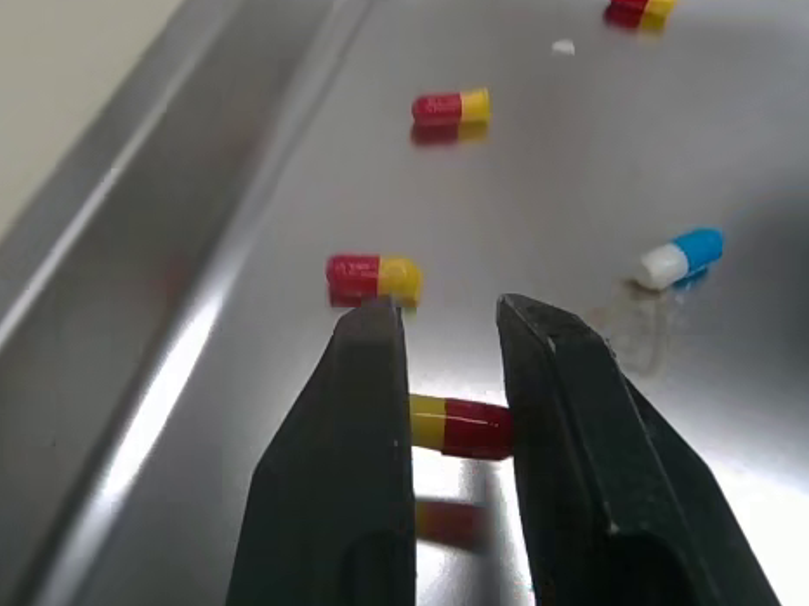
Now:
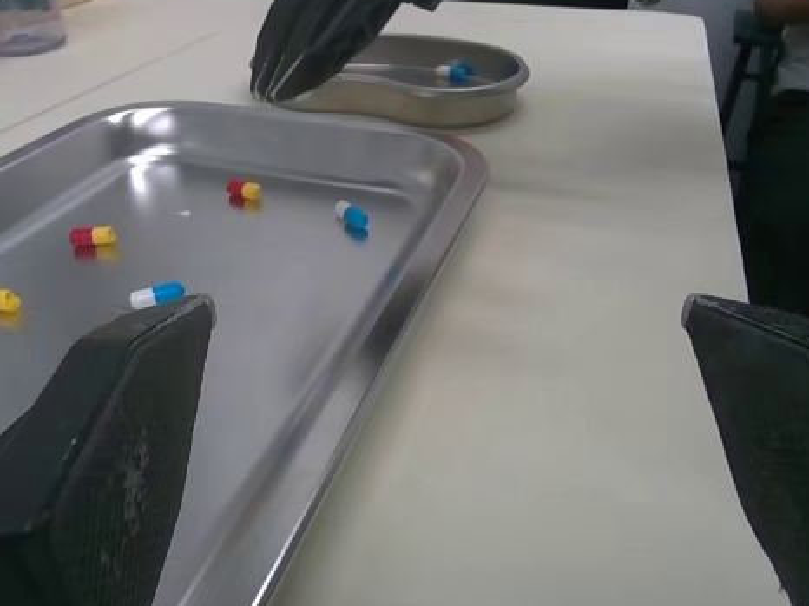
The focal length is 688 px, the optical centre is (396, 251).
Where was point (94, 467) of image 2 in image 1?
on the gripper
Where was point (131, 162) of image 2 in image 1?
out of view
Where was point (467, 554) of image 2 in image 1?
out of view
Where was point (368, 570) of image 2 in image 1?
out of view
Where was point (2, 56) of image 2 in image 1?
out of view
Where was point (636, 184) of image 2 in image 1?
out of view
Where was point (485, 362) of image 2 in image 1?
out of view
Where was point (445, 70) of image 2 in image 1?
out of view
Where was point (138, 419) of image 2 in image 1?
on the gripper
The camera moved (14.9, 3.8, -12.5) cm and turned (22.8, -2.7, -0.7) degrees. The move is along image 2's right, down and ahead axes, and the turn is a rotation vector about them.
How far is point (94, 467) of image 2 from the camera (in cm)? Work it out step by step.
Same point in image 1: it moves with the camera, so can't triangulate
Estimated depth ≈ 6.3 cm
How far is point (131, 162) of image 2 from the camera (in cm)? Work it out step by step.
Same point in image 1: out of view, so can't triangulate
Estimated depth ≈ 35.1 cm
